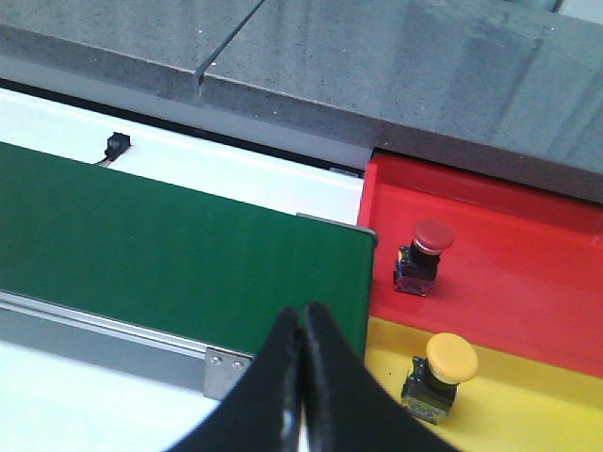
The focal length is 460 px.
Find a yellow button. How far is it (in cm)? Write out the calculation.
Position in the image: (450, 355)
Edges: (429, 363), (474, 352)
Apparent span = √((474 − 429)² + (363 − 352)²) = 46 px
Actual span ≈ 3.5 cm
Depth = focal length × actual span / apparent span = 460 × 3.5 / 46 = 35.0 cm
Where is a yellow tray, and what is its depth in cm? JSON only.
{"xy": [522, 404], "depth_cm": 39.9}
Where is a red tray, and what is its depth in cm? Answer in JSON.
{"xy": [518, 289], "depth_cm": 49.9}
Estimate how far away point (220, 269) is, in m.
0.369
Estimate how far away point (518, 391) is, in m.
0.407
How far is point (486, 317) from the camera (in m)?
0.463
